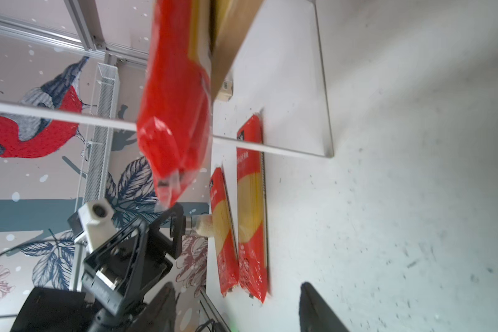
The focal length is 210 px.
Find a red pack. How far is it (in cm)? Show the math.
Pixel: (175, 116)
Opposite edges: (142, 98), (210, 97)
Apparent span = sqrt((210 - 142)^2 + (98 - 97)^2) = 68 px
Physical span: about 2.6 cm
Distance from the camera = focal length * physical span / apparent span = 210 * 2.6 / 68 = 8.0 cm
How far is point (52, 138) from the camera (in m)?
0.638
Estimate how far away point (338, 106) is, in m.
0.230
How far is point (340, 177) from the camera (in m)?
0.220
